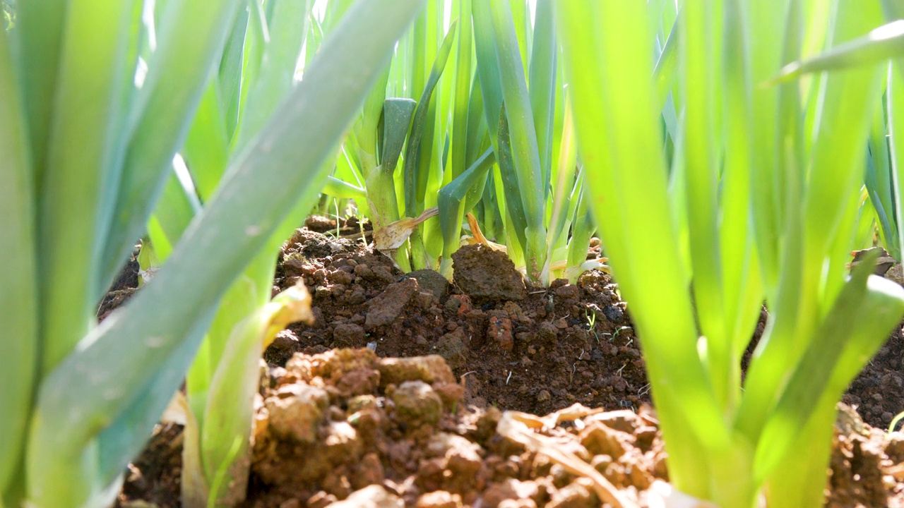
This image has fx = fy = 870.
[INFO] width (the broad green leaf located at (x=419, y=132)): 1.5 centimeters
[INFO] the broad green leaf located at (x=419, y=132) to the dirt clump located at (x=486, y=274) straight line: 11.1 centimeters
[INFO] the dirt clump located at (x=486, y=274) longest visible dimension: 5.2 centimeters
